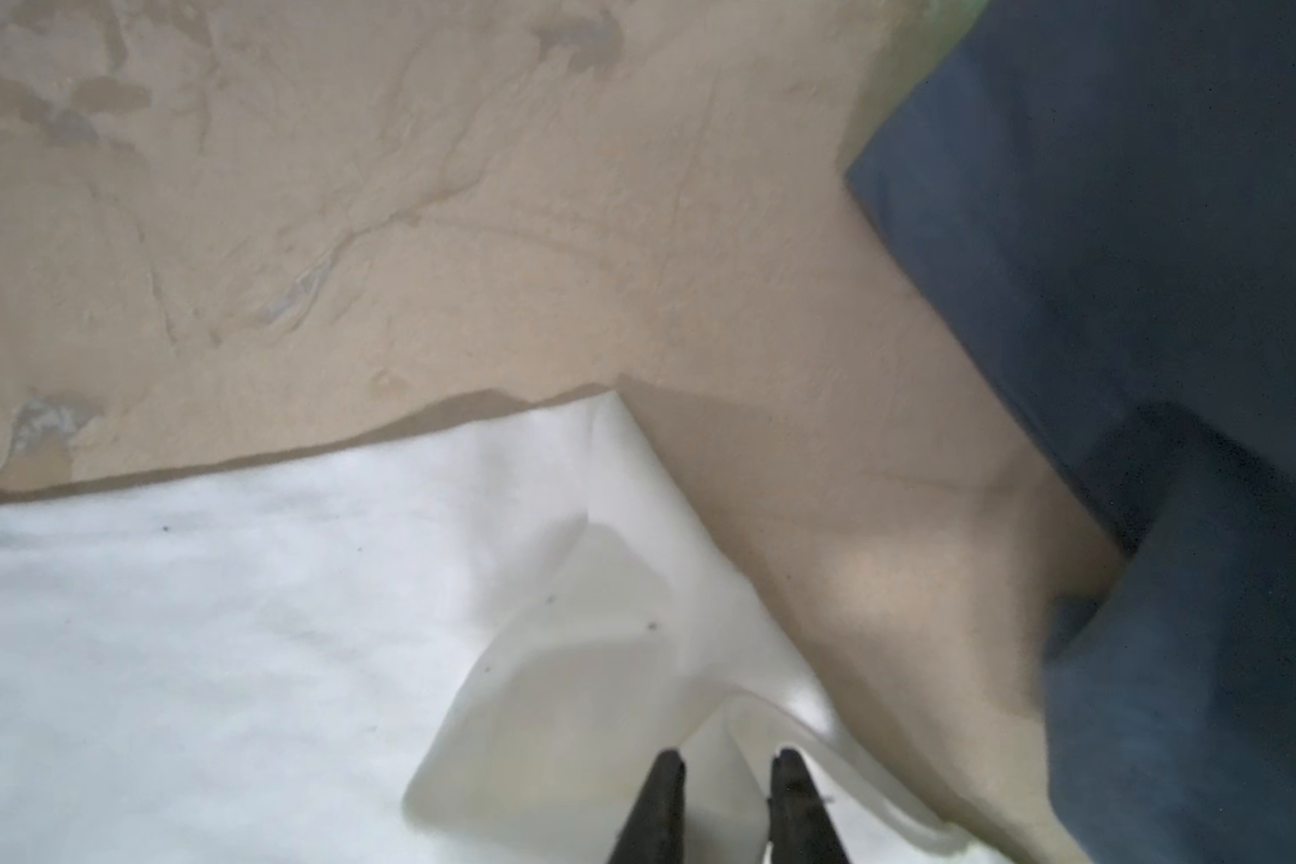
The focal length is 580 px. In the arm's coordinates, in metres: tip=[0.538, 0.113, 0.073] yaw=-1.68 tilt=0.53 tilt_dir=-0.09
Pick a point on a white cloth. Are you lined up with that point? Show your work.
White cloth: at (217, 801)
Going straight down, the gripper lands at: (724, 803)
Error right in the picture ≈ -0.127 m
Error up in the picture ≈ -0.022 m
Picture right, in the arm's axes = (cos(yaw), sin(yaw)) = (cos(-1.68), sin(-1.68)) = (-0.109, -0.994)
Picture up, in the arm's axes = (-sin(yaw), cos(yaw)) = (0.994, -0.109)
Move = error right × picture right + error up × picture up = -0.127 × (-0.109, -0.994) + (-0.022) × (0.994, -0.109) = (-0.008, 0.129) m
Target = tip + move = (0.538, 0.113) + (-0.008, 0.129) = (0.530, 0.242) m
Length of the move = √((-0.008)² + 0.129²) = 0.129 m
Lined up (within 0.02 m)? 0.129 ≥ 0.02, so no
